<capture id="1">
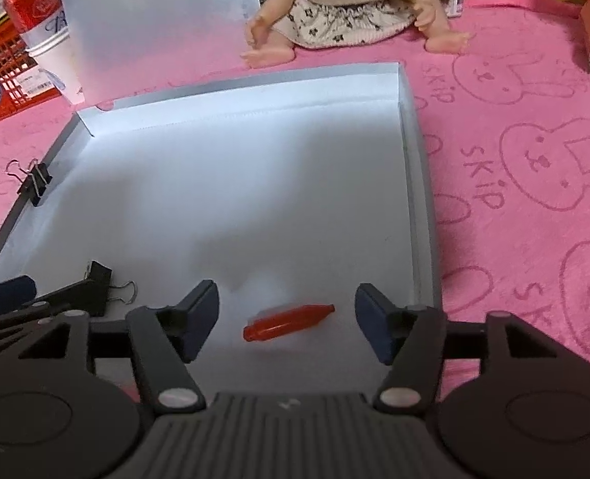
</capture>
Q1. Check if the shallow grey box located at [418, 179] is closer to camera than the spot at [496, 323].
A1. No

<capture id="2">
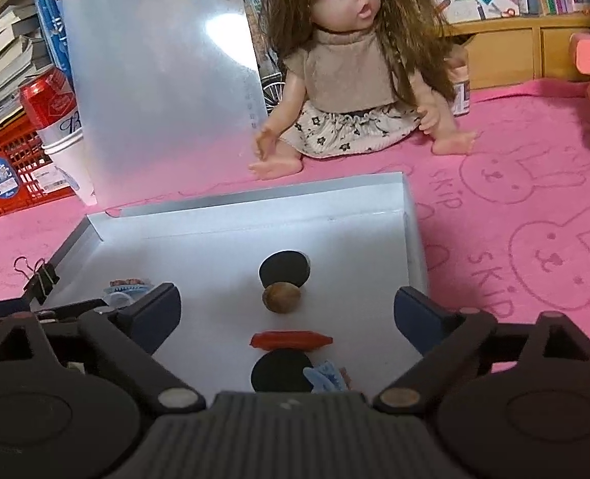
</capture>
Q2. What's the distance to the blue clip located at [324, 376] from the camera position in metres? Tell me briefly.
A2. The camera is 0.172 meters from the blue clip located at [324, 376].

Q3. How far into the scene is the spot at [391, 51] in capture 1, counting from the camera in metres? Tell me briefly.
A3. Roughly 0.313 meters from the viewpoint.

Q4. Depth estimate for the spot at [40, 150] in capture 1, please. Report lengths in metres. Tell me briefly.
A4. 0.354 meters from the camera.

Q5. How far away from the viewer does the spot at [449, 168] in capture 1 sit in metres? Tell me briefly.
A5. Around 0.225 meters.

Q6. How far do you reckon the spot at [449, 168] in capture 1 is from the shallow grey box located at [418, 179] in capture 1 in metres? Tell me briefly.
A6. Somewhere around 0.047 meters.

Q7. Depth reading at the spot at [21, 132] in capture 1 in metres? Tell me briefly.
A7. Estimated at 0.401 meters.

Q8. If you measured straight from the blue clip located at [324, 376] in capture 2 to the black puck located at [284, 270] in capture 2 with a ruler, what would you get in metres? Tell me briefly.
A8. Estimated: 0.093 meters.

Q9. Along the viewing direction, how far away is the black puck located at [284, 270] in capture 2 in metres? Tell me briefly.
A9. Around 0.251 meters.

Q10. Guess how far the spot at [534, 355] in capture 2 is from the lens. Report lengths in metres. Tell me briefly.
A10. Estimated at 0.065 meters.

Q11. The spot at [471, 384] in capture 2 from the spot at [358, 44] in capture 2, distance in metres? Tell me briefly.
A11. Around 0.323 meters.

